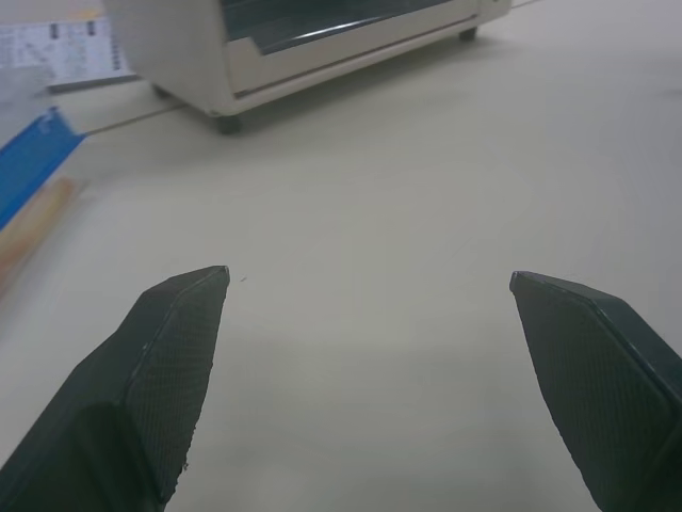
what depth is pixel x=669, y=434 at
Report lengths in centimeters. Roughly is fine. 6
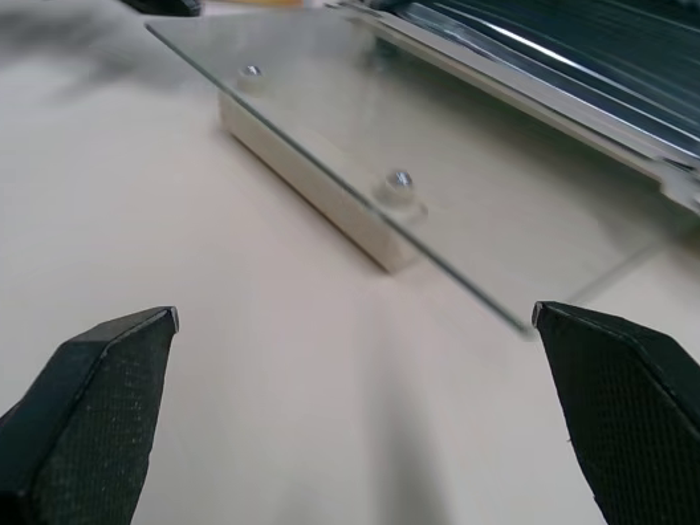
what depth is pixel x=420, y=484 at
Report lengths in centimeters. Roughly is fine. 14
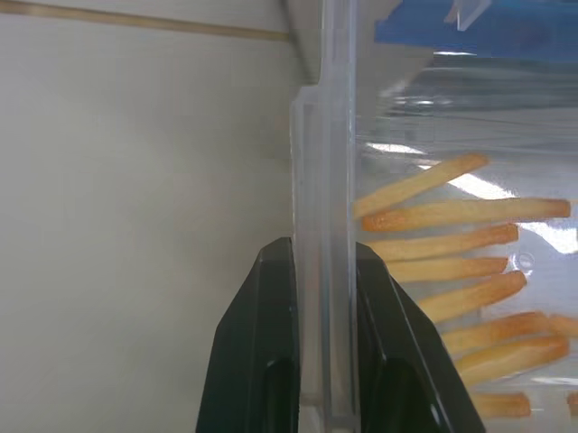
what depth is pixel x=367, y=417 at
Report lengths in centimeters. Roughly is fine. 7
